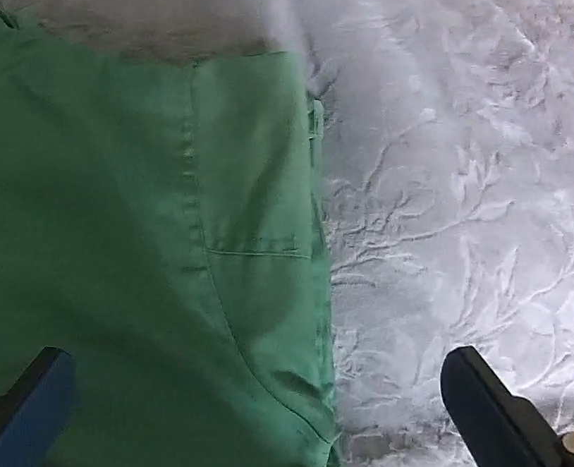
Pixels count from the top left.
<question>How much distance separates the camera from point (188, 289)? In mm, please. Leave out the unit.</question>
<answer>217</answer>
<question>From the camera's point of view, is point (289, 388) or point (324, 215) farther away?</question>
<answer>point (324, 215)</answer>
<question>In this picture, how far from the camera is point (112, 331)? In mm, please. Leave out the unit.</question>
<answer>210</answer>
<question>How far back from the lens is point (517, 298)? In mm, please. Leave out the unit.</question>
<answer>233</answer>
<question>In this picture, how far from the camera is point (246, 168)? In mm, please. Leave out the unit.</question>
<answer>229</answer>
<question>Give me the depth of point (304, 435). In mm, please. Leave out the unit.</question>
<answer>207</answer>
<question>Point (112, 331) to point (188, 289), how far? In mm, please. Leave out the unit.</question>
<answer>47</answer>
